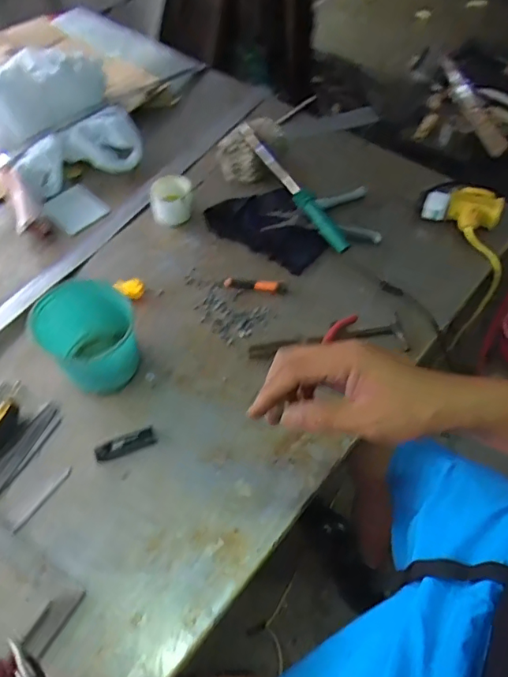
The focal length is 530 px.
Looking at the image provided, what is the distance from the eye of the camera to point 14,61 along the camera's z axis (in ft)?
3.259

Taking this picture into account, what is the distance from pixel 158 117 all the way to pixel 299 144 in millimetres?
326

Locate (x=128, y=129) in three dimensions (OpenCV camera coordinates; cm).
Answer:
(-22.9, -38.1, 96.0)

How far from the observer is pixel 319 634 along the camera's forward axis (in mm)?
1224

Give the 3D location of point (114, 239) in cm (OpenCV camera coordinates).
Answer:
(-22.7, -16.1, 85.5)

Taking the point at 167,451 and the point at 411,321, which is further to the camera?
the point at 411,321

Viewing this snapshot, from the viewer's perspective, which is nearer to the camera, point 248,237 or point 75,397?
point 75,397

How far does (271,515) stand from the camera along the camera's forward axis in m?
0.628

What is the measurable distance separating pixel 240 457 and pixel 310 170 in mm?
679

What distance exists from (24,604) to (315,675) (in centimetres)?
32.3

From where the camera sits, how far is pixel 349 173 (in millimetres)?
1061

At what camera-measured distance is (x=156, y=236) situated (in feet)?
2.856

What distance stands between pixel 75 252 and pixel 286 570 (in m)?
0.890

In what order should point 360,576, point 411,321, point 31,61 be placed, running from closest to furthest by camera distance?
point 411,321 < point 31,61 < point 360,576

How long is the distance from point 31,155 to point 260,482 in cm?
69.6

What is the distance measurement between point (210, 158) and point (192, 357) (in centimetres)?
40.7

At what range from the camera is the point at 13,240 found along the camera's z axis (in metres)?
0.867

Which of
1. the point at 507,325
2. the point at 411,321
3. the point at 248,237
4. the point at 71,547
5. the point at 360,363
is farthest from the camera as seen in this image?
the point at 507,325

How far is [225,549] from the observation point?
0.602 m

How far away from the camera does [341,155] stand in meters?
1.030

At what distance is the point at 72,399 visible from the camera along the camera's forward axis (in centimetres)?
71.4

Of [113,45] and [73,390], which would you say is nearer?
[73,390]

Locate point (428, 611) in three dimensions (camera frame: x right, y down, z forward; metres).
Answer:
(0.170, 0.267, 0.512)
